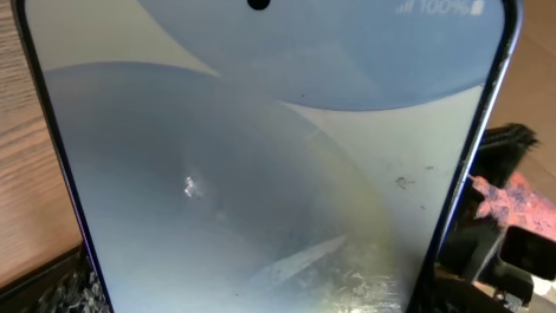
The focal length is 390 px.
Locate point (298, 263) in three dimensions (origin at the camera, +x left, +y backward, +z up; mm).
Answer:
(-4, -82, -23)

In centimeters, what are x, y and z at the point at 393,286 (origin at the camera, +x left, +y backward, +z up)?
(-2.5, -8.6, -2.9)

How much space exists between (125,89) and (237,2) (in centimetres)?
2.3

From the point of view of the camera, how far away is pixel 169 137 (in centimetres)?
6.6

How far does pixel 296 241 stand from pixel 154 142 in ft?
0.113

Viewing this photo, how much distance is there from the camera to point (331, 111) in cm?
6.4

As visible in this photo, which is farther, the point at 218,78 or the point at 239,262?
the point at 239,262

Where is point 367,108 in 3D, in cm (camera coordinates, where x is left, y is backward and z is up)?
(-1.5, -6.3, 0.8)

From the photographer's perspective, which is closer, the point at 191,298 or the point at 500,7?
the point at 500,7

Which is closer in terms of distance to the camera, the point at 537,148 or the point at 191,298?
the point at 191,298

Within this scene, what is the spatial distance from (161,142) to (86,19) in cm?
2.3

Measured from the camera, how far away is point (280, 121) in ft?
0.211

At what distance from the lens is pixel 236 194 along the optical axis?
0.237 feet

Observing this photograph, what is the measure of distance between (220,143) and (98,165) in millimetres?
23

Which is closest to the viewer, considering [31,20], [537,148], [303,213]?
[31,20]

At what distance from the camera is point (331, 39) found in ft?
0.187

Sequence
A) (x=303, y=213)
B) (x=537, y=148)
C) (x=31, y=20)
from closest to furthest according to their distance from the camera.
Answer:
(x=31, y=20) < (x=303, y=213) < (x=537, y=148)

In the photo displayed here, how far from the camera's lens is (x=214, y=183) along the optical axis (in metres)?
0.071

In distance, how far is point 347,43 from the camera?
57mm

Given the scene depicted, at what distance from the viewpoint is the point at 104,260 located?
8.1 centimetres

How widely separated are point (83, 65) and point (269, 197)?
0.128ft

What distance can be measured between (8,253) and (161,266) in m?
0.260

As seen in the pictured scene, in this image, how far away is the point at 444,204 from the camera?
7.4 centimetres
